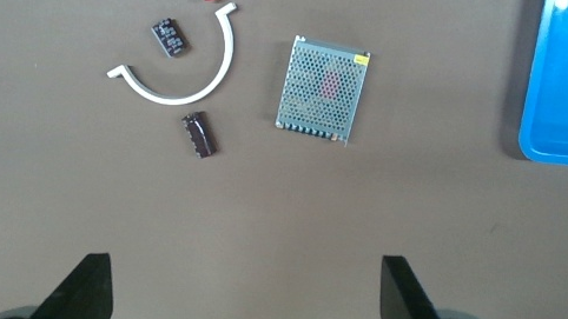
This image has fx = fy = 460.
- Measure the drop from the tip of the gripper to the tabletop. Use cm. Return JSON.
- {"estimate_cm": 48.5}
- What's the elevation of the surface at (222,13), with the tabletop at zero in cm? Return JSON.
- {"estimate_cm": 2.5}
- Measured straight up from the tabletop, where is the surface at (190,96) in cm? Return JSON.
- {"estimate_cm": 2.3}
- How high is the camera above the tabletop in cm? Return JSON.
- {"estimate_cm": 63.5}
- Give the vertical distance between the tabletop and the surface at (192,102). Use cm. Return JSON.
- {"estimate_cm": 0.0}
